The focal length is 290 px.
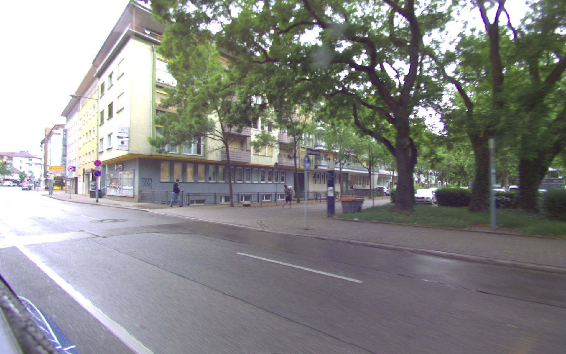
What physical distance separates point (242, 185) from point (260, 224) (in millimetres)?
21507

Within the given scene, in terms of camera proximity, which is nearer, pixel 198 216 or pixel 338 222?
pixel 338 222

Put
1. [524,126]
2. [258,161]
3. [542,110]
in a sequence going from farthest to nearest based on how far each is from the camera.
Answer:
[258,161] → [542,110] → [524,126]

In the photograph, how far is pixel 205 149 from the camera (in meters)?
28.2

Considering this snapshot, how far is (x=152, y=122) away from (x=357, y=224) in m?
19.7

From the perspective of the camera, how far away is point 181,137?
17.2 m

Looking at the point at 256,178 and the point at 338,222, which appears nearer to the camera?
the point at 338,222

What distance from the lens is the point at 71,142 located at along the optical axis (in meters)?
52.7

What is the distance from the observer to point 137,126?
2337 cm

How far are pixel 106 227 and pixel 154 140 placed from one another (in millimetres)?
10651

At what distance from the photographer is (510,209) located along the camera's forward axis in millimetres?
14599

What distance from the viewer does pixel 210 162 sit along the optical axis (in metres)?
28.9

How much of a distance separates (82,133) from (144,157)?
93.5 ft

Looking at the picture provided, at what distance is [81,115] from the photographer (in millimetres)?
46768

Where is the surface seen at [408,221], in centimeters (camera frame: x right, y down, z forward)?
(472, 161, 1070)

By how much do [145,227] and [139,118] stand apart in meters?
15.5

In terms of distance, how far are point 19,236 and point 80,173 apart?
1722 inches

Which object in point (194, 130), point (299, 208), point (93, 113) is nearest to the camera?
point (194, 130)

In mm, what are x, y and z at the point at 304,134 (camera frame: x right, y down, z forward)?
(2634, -4071, 29739)

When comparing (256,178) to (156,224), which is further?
(256,178)

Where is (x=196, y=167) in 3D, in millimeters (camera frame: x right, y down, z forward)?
(-8013, -818, 28796)

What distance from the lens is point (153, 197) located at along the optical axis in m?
22.7

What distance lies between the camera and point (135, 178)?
24.8 m
